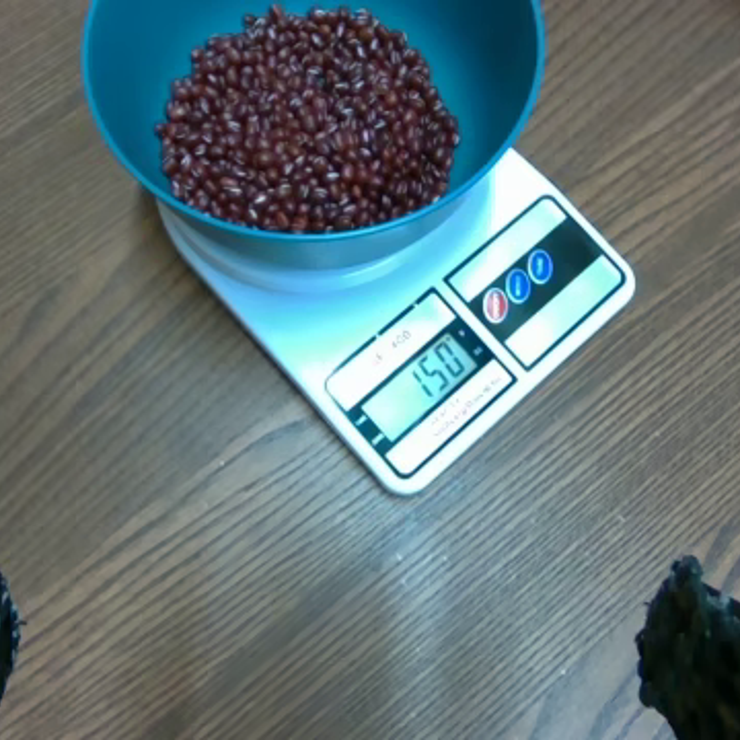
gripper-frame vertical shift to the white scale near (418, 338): Down by 0.043 metres.
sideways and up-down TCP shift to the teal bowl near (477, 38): Right by 0.057 metres; up by 0.076 metres.
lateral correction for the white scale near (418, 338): Right.
